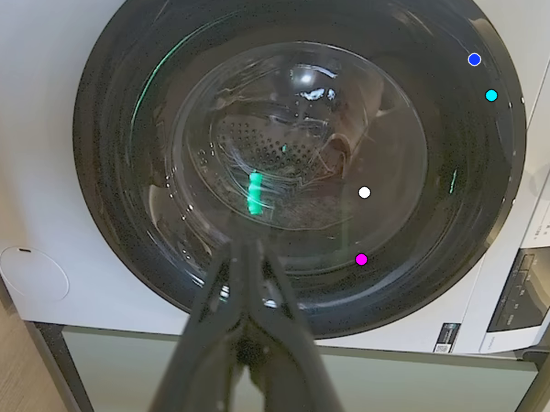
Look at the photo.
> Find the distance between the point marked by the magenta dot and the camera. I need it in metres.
0.575
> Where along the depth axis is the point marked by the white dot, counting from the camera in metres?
0.537
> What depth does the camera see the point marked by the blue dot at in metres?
0.395
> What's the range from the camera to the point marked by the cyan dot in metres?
0.411
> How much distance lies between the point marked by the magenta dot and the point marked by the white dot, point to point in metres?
0.092
